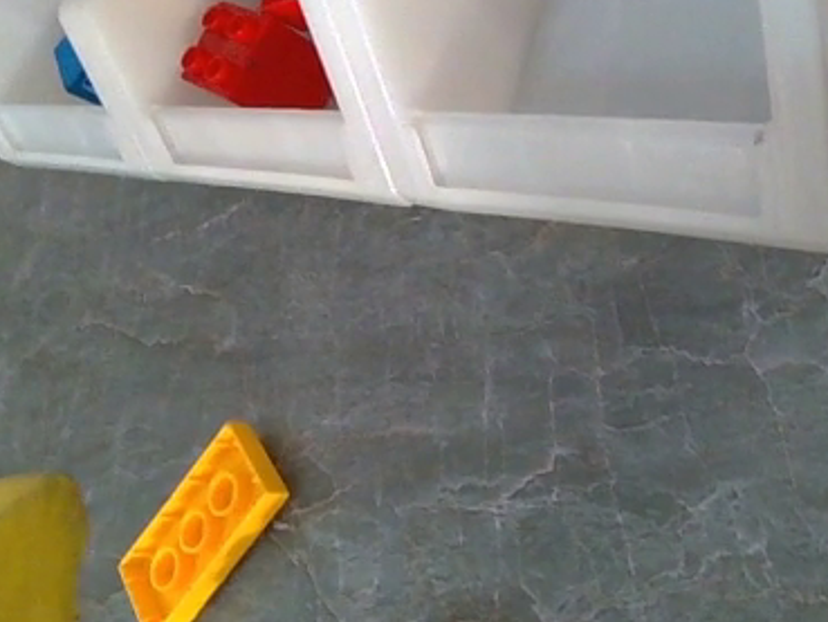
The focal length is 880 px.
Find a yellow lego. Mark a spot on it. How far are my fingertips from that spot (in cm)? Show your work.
Where the fingertips would meet: pixel (528, 518), depth ≈ 9.3 cm
Yellow lego: pixel (230, 497), depth ≈ 28.0 cm
Forward = object depth - fingertip depth = 28.0 - 9.3 = 18.7 cm
Right of the fingertips ≈ -9.5 cm
Down from the fingertips ≈ 6.4 cm
Straight-line distance = √(forward² + right² + down²) = √(18.7² + (-9.5)² + 6.4²) = 21.9 cm
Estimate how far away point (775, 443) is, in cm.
20.3
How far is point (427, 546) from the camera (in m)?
0.24
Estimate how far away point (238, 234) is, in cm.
33.0
